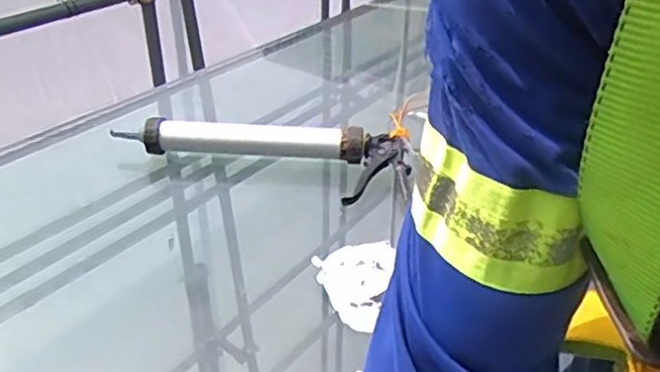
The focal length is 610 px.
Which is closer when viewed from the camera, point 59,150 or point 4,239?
point 59,150

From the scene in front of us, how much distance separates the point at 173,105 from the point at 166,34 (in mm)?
1241

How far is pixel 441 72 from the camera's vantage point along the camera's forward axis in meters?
0.252

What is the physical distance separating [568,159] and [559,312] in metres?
0.084

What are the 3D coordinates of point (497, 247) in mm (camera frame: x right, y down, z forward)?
(70, 26, 254)

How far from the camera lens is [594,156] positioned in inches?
8.42

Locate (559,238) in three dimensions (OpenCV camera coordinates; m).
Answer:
(0.093, 0.021, 0.248)

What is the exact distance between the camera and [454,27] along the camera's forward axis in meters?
0.236

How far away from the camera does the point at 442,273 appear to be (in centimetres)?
27.4

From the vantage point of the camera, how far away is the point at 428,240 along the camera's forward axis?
0.286m

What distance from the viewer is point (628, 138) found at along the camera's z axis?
200 mm

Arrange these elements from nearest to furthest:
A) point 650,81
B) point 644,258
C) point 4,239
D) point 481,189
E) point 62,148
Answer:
point 650,81 → point 644,258 → point 481,189 → point 62,148 → point 4,239

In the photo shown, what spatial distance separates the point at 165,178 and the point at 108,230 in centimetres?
33.8

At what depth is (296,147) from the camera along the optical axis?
3.526 feet

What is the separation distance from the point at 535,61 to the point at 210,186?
109.59 inches

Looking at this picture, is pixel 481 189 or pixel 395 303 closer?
pixel 481 189

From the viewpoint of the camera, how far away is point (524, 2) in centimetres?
20.8

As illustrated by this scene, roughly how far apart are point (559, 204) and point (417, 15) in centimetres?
248.6

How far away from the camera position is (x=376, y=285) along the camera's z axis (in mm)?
801

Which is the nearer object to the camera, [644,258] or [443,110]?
[644,258]

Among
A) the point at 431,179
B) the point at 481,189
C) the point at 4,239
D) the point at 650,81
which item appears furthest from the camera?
the point at 4,239

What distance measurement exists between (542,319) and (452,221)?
6.2 cm

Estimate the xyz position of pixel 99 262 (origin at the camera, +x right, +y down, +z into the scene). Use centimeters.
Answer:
(-100.5, 33.4, 264.9)
